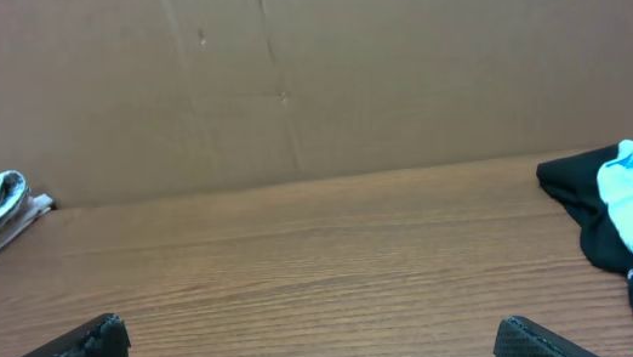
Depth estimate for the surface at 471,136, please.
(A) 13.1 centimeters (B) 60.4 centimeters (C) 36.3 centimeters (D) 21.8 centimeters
B
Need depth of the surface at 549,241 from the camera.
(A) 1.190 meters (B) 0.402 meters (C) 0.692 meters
B
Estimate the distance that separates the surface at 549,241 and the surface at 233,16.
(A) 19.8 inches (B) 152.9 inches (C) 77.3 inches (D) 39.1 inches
A
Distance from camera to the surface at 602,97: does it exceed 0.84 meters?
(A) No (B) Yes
A
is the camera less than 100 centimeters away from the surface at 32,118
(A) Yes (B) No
A
